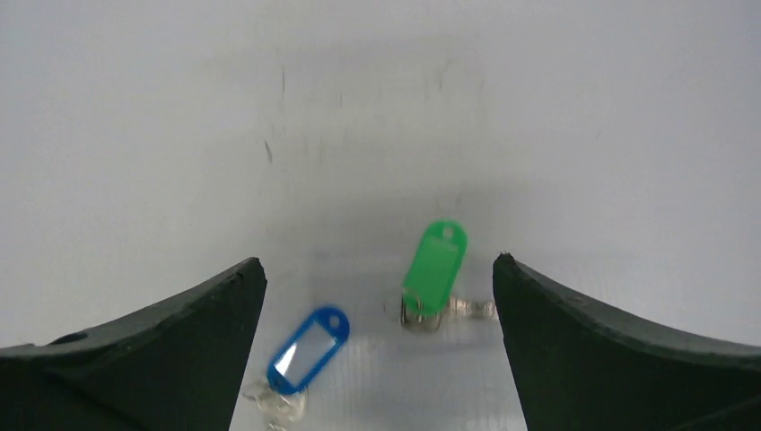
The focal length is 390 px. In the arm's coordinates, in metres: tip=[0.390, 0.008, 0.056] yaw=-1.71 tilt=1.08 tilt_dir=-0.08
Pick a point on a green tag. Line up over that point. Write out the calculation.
Green tag: pixel (434, 268)
Going straight down, the gripper lands at: (388, 272)
Offset right in the image ≈ 0.022 m
Offset up in the image ≈ 0.001 m
Image right, in the arm's axes = (cos(yaw), sin(yaw)) = (cos(-1.71), sin(-1.71)) = (-0.139, -0.990)
Image up, in the arm's axes = (-sin(yaw), cos(yaw)) = (0.990, -0.139)
Move = offset right * image right + offset up * image up = 0.022 * (-0.139, -0.990) + 0.001 * (0.990, -0.139) = (-0.002, -0.022) m
Goal = tip + move = (0.390, 0.008) + (-0.002, -0.022) = (0.388, -0.014) m
Distance to move = sqrt((-0.002)^2 + (-0.022)^2) = 0.022 m
Lined up before the move (within 0.02 m)? 0.022 >= 0.02, so no
